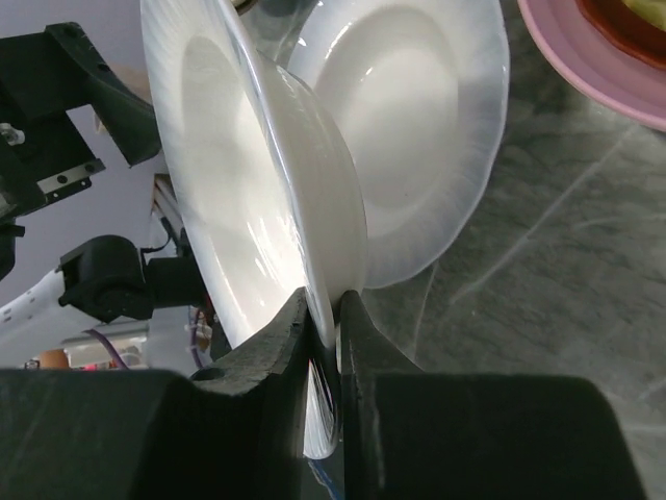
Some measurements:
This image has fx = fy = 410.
[request] does the spot at pixel (x=97, y=309) sit closer to the lens than the spot at pixel (x=150, y=161) does
Answer yes or no.
[reply] yes
[request] does the spot at pixel (x=155, y=377) sit closer to the lens than the spot at pixel (x=480, y=333) does
Answer yes or no.
[reply] yes
[request] does the spot at pixel (x=323, y=400) sit closer to the lens than the spot at pixel (x=9, y=136) does
Answer yes or no.
[reply] yes
[request] depth of the spot at pixel (x=305, y=190)
I need it in inches. Number only.
[reply] 4.8
[request] Now find how far the spot at pixel (x=480, y=333) is from the spot at pixel (x=305, y=190). I need it in inches. Number only.
[reply] 5.4
